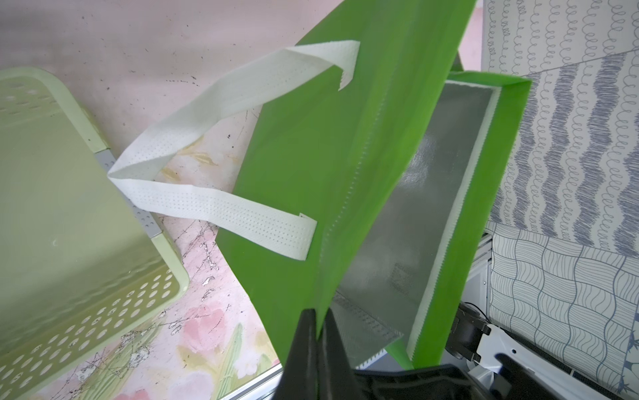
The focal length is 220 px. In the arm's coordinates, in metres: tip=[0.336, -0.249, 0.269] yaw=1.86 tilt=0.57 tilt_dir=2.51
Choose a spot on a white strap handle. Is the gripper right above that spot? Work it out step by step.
White strap handle: pixel (322, 54)
Where the gripper would land: (281, 275)
Gap right in the image ~ 0.028 m
Gap up in the image ~ 0.121 m
Image right, in the arm's axes = (cos(yaw), sin(yaw)) = (cos(1.86), sin(1.86)) = (-0.285, 0.958)
Image up, in the arm's axes = (-sin(yaw), cos(yaw)) = (-0.958, -0.285)
Move = gap right * image right + gap up * image up = 0.028 * (-0.285, 0.958) + 0.121 * (-0.958, -0.285) = (-0.124, -0.008) m
Goal = tip + move = (0.336, -0.249) + (-0.124, -0.008) = (0.212, -0.257) m
Distance to move = sqrt((-0.124)**2 + (-0.008)**2) = 0.124 m
Lined up (within 0.02 m)? 0.124 >= 0.02, so no
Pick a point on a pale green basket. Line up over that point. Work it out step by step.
Pale green basket: pixel (92, 270)
Where the gripper would land: (281, 275)
Gap right in the image ~ -0.160 m
Gap up in the image ~ -0.049 m, after correcting for the viewing angle (in raw pixels, the point is above the landing spot)
Image right, in the arm's axes = (cos(yaw), sin(yaw)) = (cos(1.86), sin(1.86)) = (-0.285, 0.958)
Image up, in the arm's axes = (-sin(yaw), cos(yaw)) = (-0.958, -0.285)
Move = gap right * image right + gap up * image up = -0.160 * (-0.285, 0.958) + (-0.049) * (-0.958, -0.285) = (0.093, -0.139) m
Goal = tip + move = (0.336, -0.249) + (0.093, -0.139) = (0.429, -0.388) m
Distance to move = sqrt(0.093**2 + (-0.139)**2) = 0.167 m
Lined up already (within 0.02 m)? 0.167 >= 0.02, so no
